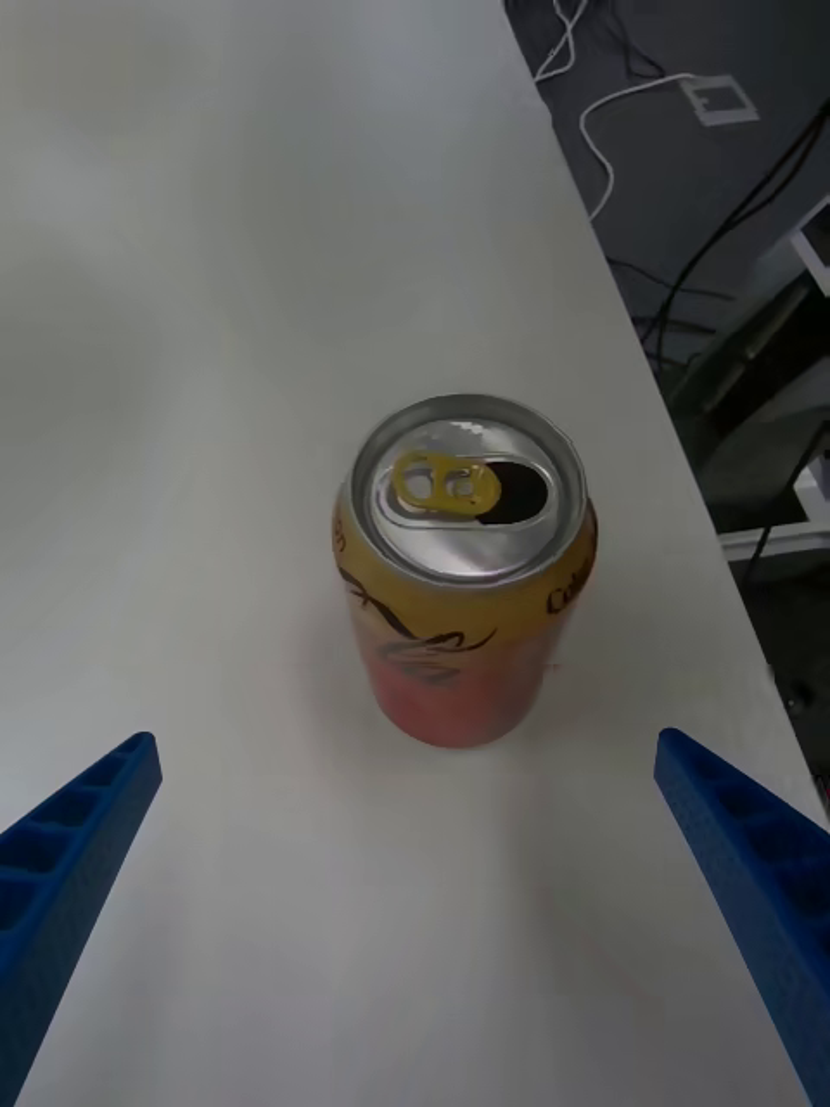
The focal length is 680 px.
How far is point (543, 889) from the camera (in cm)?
22.6
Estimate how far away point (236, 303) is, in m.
0.371
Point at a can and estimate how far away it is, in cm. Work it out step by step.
Pixel: (459, 559)
Endpoints: (334, 512), (568, 615)
Apparent size = √((568 - 334)² + (615 - 512)²) = 256 px
True size ≈ 6.0 cm
Distance = focal length × true size / apparent size = 680 × 6.0 / 256 = 15.9 cm
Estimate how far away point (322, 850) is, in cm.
23.6
